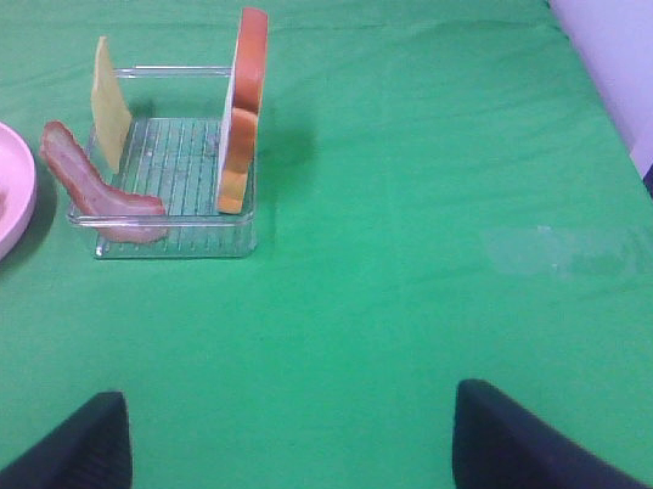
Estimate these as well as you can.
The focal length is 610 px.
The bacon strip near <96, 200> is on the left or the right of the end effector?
Left
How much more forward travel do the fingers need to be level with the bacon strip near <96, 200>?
Approximately 337 millimeters
